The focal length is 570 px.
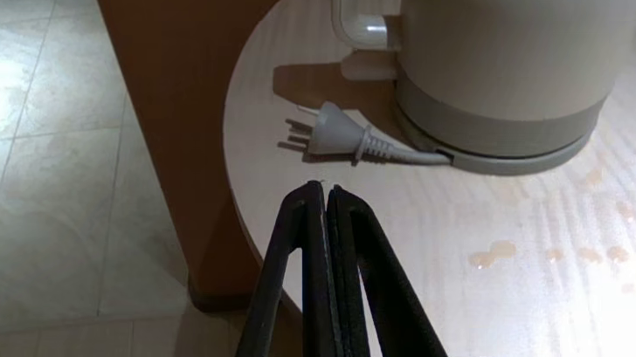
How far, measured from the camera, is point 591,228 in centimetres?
38.0

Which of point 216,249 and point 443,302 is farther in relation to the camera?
point 216,249

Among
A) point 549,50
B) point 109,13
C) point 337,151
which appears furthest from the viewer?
point 109,13

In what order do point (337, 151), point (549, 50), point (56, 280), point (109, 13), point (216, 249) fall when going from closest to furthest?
point (549, 50)
point (337, 151)
point (109, 13)
point (216, 249)
point (56, 280)

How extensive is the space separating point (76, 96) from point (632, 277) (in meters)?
1.719

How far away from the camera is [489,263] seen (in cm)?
36.2

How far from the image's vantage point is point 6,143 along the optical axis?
5.317ft

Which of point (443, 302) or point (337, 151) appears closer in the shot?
point (443, 302)

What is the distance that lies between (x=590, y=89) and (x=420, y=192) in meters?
0.119

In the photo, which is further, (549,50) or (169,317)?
(169,317)

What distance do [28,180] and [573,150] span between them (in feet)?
4.823

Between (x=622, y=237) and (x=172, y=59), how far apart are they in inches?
23.33

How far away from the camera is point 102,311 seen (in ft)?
4.053

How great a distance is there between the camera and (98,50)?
1.927m

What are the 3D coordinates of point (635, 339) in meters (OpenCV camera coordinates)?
(0.176, 0.090, 0.324)

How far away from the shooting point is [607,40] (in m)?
0.344

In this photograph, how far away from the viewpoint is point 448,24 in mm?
351

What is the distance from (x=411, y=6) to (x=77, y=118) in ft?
5.007

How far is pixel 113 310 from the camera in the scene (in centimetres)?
123.9

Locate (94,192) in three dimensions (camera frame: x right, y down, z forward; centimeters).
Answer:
(-59.3, 3.8, 148.4)

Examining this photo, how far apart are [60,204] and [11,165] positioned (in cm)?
23.7

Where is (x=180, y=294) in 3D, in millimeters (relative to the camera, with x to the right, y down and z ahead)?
(-314, 266, 1269)

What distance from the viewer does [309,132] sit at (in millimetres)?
440
